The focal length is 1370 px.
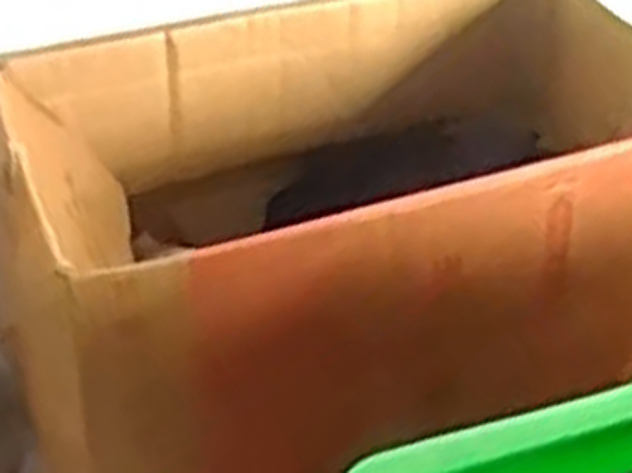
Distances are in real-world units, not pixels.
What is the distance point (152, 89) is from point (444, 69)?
285mm

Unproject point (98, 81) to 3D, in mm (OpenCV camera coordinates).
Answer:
(-170, -121, 1060)

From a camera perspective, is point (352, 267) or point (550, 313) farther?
point (550, 313)

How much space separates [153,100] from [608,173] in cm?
36.4

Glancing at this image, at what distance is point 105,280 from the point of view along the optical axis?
32.88 inches

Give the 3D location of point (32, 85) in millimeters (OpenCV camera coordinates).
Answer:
(-216, -115, 1028)

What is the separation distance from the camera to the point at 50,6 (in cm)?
109.5

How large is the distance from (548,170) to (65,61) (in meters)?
0.377

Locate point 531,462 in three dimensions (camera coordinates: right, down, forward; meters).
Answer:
(0.098, 0.102, 0.642)

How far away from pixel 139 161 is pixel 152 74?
3.25 inches

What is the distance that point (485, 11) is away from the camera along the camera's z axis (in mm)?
1208

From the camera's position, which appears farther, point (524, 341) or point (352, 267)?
point (524, 341)

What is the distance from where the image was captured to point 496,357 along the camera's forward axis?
1018 millimetres

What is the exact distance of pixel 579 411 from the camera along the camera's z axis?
2.152 ft

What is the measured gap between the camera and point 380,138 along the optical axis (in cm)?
124.0

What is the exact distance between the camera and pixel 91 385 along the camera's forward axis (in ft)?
2.912

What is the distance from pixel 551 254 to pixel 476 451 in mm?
364

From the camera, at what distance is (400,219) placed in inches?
35.71

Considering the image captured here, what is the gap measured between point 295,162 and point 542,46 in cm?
24.5

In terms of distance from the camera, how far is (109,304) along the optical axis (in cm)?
85.0
